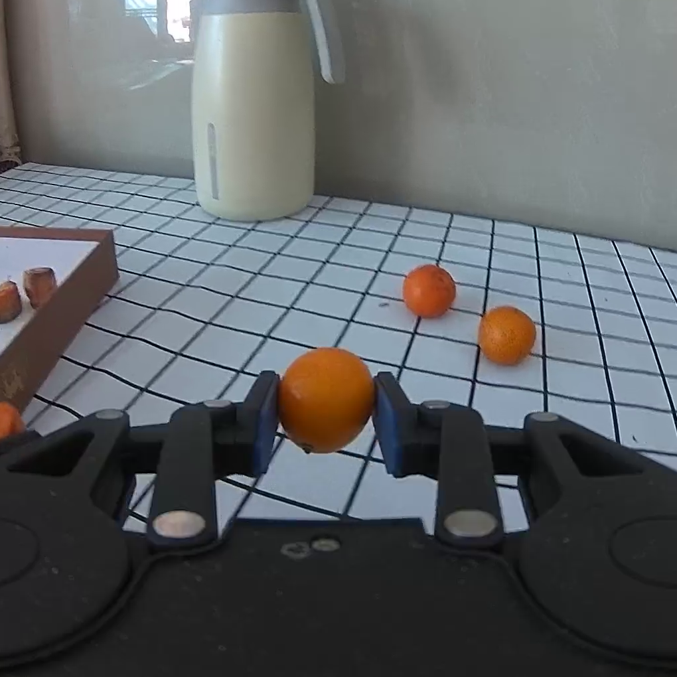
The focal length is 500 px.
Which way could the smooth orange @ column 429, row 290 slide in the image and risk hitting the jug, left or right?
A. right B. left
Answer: B. left
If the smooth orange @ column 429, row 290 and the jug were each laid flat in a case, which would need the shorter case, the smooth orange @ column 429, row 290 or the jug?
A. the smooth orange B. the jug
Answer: A. the smooth orange
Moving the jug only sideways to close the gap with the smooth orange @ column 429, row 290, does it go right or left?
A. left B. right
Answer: B. right
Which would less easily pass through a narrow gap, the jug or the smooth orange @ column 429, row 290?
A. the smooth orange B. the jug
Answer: B. the jug
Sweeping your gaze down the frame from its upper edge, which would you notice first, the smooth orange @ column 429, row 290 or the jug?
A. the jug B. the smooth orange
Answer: A. the jug
